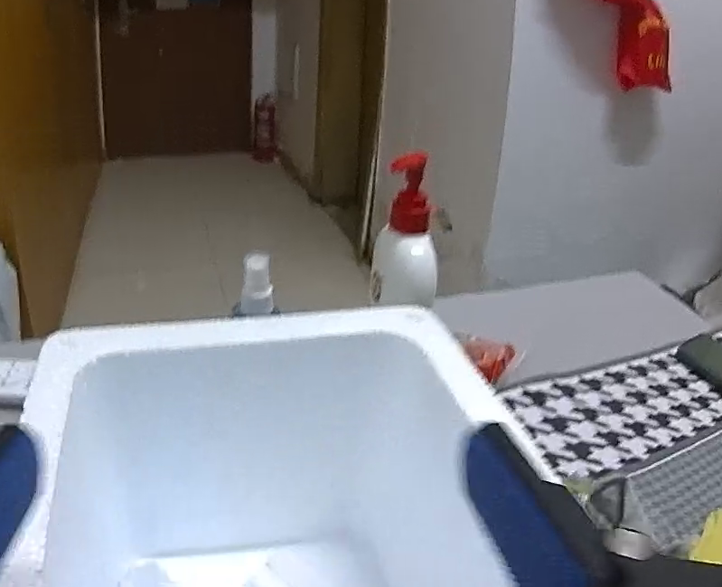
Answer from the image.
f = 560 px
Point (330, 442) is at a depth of 0.26 metres.
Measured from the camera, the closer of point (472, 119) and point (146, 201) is point (472, 119).
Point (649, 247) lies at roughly 1.85 metres from the camera.
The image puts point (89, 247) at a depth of 2.33 metres.
